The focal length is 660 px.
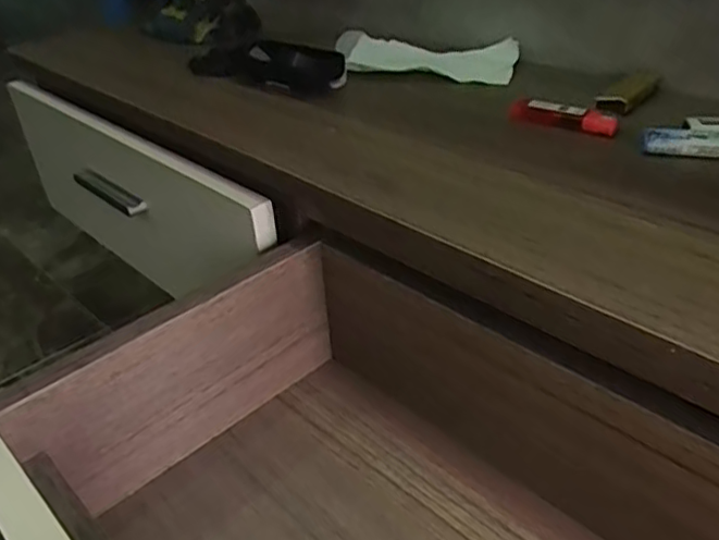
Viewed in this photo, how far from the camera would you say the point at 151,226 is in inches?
25.38

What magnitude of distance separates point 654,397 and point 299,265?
247mm

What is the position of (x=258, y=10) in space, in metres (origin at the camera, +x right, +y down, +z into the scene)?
(-0.120, -0.307, 0.776)

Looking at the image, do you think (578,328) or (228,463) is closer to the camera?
(578,328)

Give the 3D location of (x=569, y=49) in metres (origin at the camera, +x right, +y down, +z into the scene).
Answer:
(0.192, -0.201, 0.599)

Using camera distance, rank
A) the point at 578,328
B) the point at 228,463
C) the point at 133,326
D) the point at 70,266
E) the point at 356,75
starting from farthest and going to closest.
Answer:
the point at 70,266 → the point at 356,75 → the point at 228,463 → the point at 133,326 → the point at 578,328

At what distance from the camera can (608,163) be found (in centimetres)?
43.1

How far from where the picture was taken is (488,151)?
0.461 metres

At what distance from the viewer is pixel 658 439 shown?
324 millimetres

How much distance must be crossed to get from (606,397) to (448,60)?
38.4 cm

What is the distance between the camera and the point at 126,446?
41.6cm

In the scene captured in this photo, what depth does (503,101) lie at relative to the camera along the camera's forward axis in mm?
532

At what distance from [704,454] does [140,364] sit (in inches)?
12.24

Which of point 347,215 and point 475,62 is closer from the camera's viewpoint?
point 347,215

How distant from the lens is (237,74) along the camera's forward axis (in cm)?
59.3

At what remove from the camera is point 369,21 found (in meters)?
0.697

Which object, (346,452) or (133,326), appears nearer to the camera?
(133,326)

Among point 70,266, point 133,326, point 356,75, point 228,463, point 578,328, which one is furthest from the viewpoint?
point 70,266

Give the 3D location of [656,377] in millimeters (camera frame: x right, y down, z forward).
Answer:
(134, 48, 296)

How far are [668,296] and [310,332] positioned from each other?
0.879 feet

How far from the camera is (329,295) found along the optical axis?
19.50 inches

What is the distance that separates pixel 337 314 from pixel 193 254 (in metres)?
0.234

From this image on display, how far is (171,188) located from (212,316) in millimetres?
203
